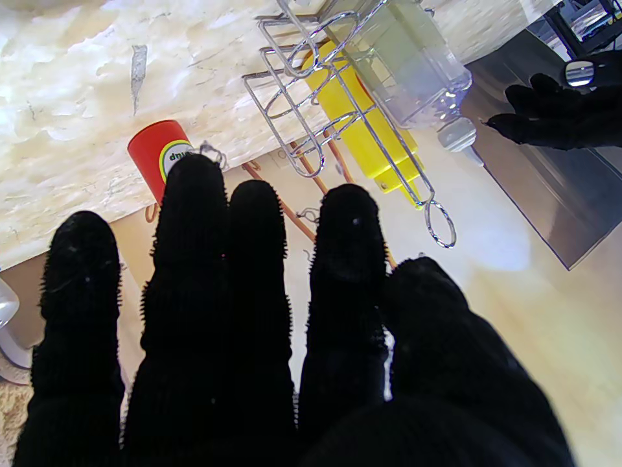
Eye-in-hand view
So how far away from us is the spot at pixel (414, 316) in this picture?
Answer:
7.9 cm.
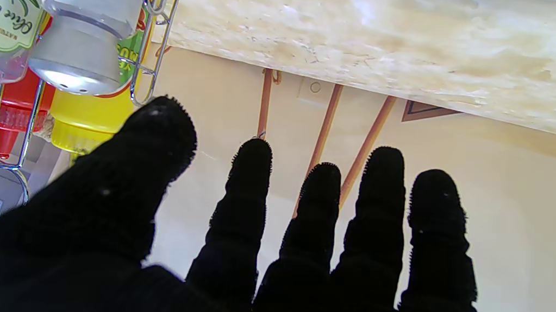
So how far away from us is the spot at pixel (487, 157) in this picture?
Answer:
34.1 cm.
